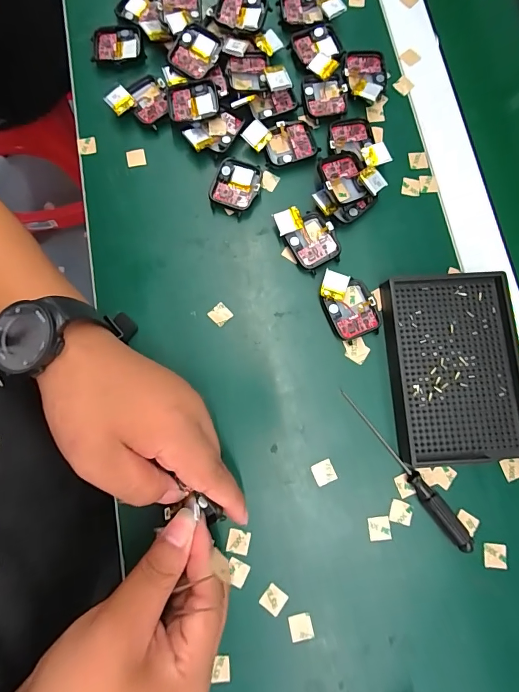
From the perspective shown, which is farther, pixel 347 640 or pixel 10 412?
pixel 347 640

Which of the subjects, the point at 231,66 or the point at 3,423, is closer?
the point at 3,423

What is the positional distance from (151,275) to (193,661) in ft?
0.797

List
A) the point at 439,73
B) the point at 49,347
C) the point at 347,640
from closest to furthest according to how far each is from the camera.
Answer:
the point at 49,347 < the point at 347,640 < the point at 439,73

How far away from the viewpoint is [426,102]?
1.073 feet

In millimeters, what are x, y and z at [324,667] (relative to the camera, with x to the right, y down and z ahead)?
(44, 212, 283)

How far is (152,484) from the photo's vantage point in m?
0.238

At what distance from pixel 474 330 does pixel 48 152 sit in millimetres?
828

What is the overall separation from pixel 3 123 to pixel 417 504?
77.4 cm

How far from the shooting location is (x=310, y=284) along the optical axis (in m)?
0.305

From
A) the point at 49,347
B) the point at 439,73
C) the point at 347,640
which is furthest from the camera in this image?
the point at 439,73

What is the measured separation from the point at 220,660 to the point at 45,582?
12.8 cm

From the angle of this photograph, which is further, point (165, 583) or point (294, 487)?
point (294, 487)

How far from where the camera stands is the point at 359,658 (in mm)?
286

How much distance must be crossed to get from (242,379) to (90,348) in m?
0.113

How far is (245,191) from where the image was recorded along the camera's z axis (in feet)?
0.994

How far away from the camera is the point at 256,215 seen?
0.313m

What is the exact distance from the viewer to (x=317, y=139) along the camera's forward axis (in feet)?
1.012

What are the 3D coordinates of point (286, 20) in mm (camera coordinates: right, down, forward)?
(25, -305, 318)

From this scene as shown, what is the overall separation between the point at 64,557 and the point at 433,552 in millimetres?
263

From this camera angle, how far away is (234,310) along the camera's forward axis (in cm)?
30.4

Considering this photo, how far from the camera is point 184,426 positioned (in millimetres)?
230

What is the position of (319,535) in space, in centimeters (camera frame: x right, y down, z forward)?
(4.4, 13.3, 29.2)
